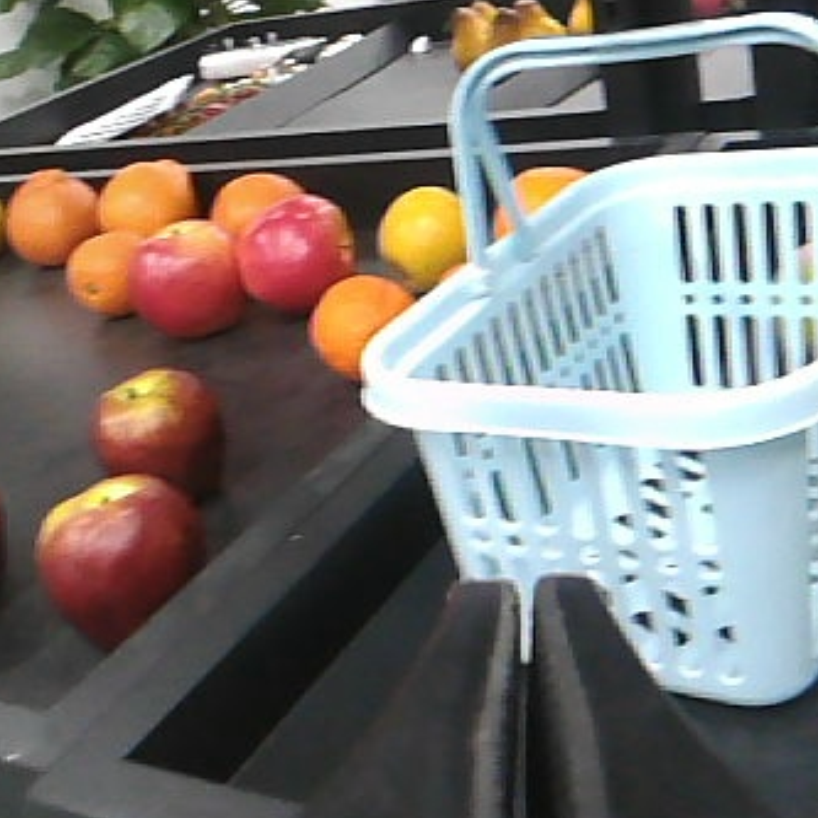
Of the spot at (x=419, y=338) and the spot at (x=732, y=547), the spot at (x=732, y=547) is lower.
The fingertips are 27.2 cm off the shelf.
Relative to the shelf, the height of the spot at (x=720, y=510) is 10.6 cm.
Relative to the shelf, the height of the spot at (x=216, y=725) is 4.7 cm.
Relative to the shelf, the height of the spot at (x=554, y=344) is 9.2 cm.
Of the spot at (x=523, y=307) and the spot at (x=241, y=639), the spot at (x=523, y=307) is higher.
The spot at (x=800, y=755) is 0.0 cm above the shelf.
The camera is 35.0 cm above the shelf.
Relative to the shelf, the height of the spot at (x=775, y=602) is 6.0 cm.
